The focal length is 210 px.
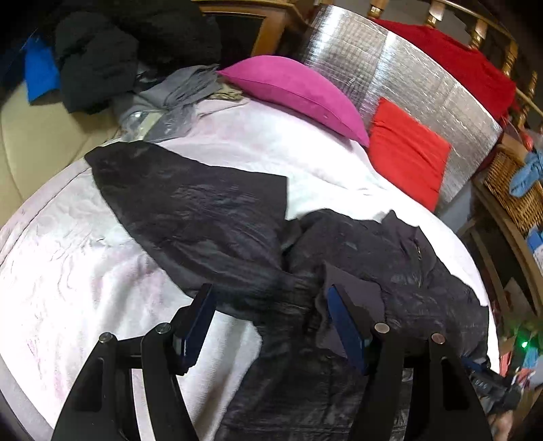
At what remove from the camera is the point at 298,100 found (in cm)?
41.4

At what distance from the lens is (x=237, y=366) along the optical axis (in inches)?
5.98

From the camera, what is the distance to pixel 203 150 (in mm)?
396

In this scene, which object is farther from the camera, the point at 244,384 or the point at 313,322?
the point at 313,322

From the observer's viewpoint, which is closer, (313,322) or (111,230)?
(313,322)

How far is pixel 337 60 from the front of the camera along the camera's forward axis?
619mm

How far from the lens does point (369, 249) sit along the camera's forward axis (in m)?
0.285

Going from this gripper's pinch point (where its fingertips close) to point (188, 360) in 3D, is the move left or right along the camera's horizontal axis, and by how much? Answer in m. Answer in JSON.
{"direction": "left", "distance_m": 0.031}

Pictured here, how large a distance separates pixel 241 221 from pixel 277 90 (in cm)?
39.2

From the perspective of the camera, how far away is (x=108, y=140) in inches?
12.91

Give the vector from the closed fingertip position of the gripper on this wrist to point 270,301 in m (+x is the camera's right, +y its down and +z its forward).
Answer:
(0.000, 0.022, 0.036)

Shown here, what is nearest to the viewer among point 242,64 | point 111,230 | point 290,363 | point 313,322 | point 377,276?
point 290,363

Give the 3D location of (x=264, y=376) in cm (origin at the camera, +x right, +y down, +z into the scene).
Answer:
(-0.4, 10.7, 12.9)

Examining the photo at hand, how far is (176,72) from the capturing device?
35.0cm

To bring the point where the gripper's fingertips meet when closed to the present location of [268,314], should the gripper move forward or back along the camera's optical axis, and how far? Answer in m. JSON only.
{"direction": "forward", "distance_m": 0.033}

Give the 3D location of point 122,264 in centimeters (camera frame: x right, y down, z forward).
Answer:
(-15.6, 3.4, 17.9)

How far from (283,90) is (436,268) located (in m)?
0.515

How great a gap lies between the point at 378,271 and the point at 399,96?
83.6 centimetres

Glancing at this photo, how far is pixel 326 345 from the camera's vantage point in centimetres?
16.9

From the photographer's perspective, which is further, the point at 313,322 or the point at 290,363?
the point at 313,322

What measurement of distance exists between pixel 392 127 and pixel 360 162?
14.84 inches

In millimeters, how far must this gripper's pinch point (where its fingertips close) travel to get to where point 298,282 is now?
57

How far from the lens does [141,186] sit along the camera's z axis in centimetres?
24.0

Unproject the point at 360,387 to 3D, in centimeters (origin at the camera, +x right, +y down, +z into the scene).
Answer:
(8.7, 15.0, 14.7)

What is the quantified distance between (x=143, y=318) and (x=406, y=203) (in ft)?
2.160

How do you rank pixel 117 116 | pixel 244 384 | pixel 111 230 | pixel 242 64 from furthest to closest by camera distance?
1. pixel 242 64
2. pixel 117 116
3. pixel 111 230
4. pixel 244 384

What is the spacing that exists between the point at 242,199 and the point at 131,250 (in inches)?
5.37
